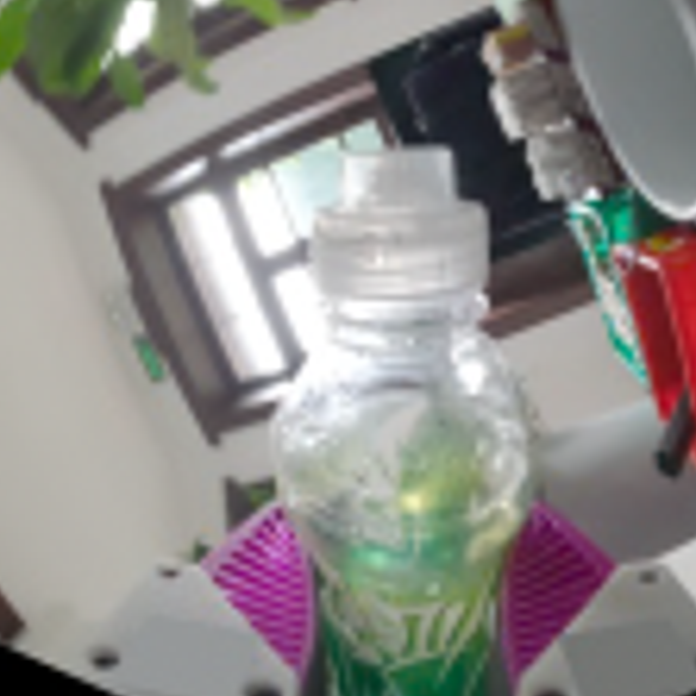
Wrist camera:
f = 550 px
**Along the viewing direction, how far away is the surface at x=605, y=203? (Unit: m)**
~0.34 metres.

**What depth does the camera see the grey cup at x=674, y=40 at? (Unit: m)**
~0.11 metres.

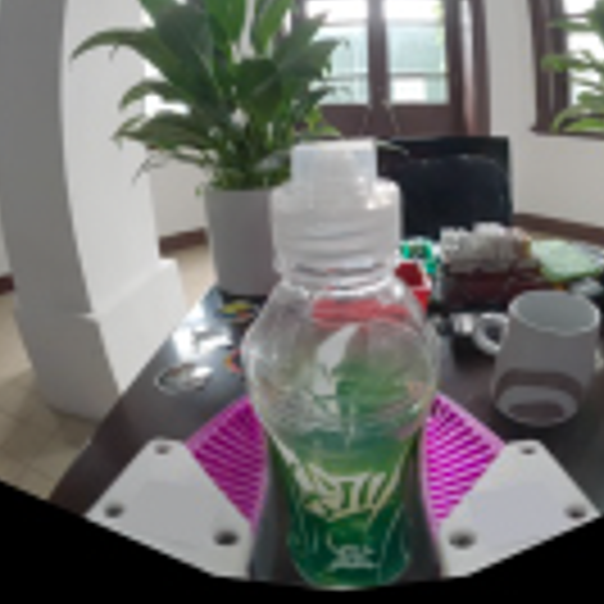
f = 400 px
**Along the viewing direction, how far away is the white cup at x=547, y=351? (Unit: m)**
~0.26 metres.

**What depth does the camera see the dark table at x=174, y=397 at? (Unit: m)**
~0.37 metres.

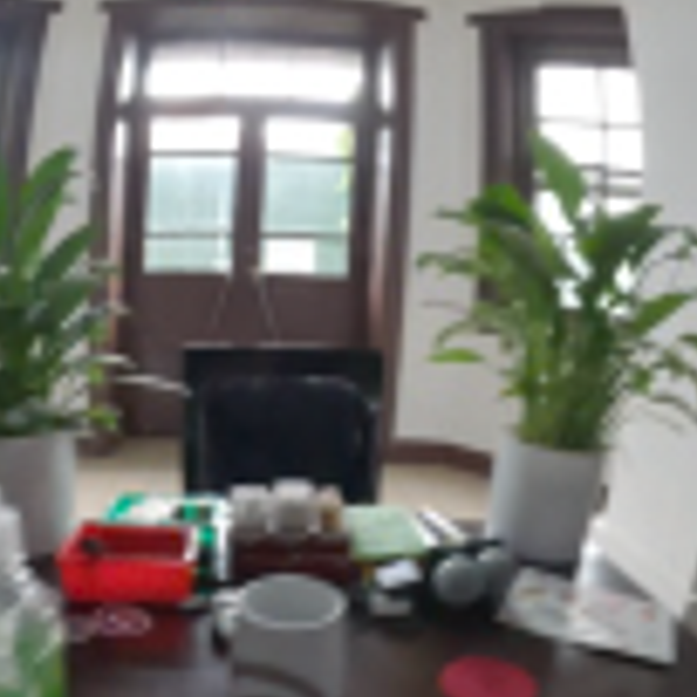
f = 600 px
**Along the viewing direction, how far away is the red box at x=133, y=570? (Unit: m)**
~0.54 metres.

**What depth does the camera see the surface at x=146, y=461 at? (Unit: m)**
~3.42 metres.

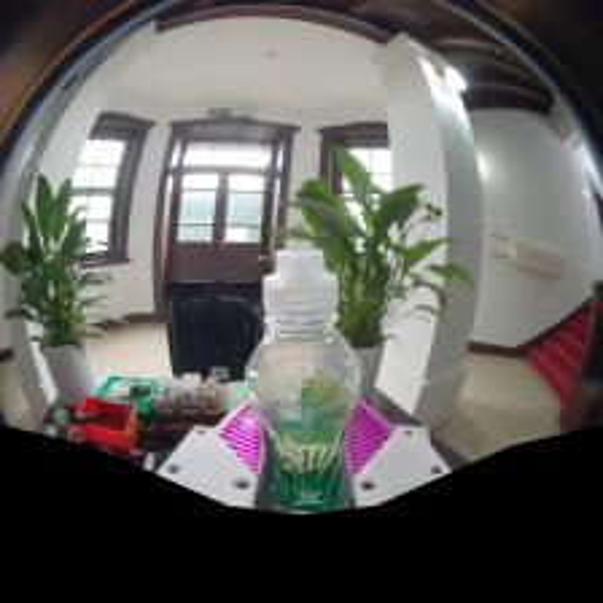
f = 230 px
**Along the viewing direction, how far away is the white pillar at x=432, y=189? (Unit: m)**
~0.98 metres.

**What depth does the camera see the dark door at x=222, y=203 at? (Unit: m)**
~3.20 metres.

